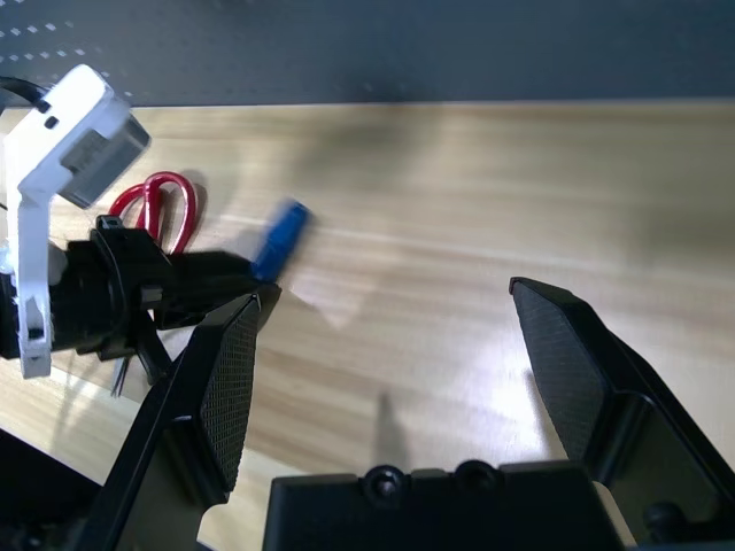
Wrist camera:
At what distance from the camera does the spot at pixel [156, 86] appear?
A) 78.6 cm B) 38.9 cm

B

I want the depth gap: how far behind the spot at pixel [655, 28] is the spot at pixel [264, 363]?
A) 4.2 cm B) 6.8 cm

B

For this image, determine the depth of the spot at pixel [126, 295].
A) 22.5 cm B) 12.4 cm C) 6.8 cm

A

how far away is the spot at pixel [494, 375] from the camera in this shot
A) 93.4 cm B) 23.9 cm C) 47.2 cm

B

